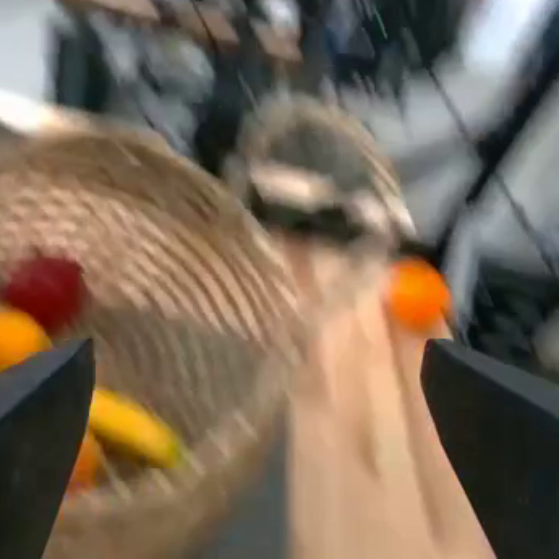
The lateral move that lines the hand up with the basket near (x=89, y=300) is 14.6cm to the left.
The forward offset of the basket near (x=89, y=300) from the gripper's fingertips along the gripper's pointing direction is 39.6cm.
